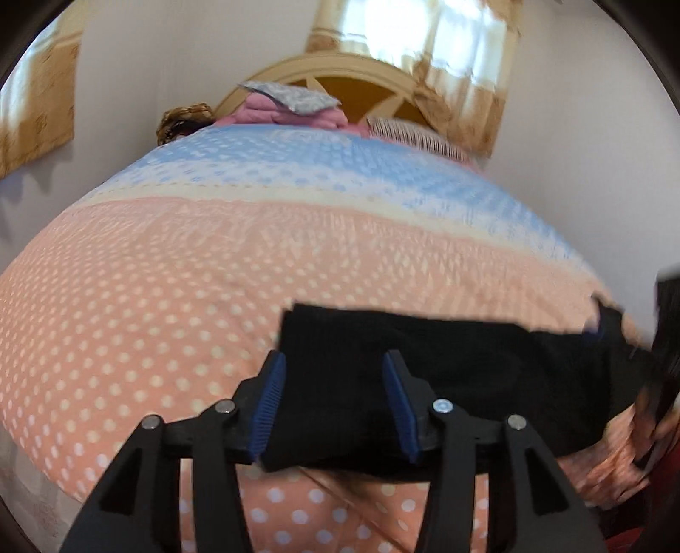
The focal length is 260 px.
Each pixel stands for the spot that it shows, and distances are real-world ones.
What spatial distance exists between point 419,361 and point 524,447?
13.4cm

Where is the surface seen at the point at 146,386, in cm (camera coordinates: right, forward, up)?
(-12.6, 13.8, -6.4)

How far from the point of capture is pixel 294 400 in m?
0.150

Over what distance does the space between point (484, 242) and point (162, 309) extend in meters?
0.502

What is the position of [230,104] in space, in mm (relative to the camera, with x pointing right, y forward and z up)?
(-673, 1307, 1251)

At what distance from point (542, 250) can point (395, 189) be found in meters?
0.423

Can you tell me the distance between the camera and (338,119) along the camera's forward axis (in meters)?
1.167

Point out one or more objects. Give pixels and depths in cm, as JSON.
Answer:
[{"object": "wooden headboard", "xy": [361, 81], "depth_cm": 126.0}, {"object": "peach dotted bedcover", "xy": [170, 277], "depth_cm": 21.5}]

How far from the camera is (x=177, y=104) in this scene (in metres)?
1.231

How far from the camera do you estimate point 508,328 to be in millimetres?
228

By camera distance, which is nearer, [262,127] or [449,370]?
[449,370]

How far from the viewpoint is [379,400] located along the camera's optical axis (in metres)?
0.154

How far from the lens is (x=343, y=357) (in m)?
0.178

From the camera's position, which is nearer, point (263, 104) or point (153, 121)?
point (263, 104)

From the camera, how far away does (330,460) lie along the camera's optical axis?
0.437 feet

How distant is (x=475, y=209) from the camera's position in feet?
1.896

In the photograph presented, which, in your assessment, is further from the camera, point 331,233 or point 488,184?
point 488,184

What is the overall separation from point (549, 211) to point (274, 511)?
214.9cm
